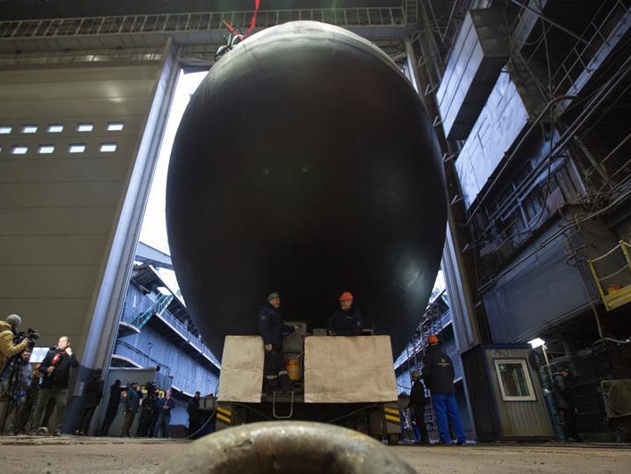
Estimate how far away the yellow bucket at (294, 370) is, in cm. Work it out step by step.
Endpoints: (292, 356), (294, 381)
True size ≈ 21.1 cm
Apparent size = √((294 - 292)² + (381 - 356)²) = 25 px
Focal length ≈ 360 px
Depth = focal length · true size / apparent size = 360 · 21.1 / 25 = 303.8 cm
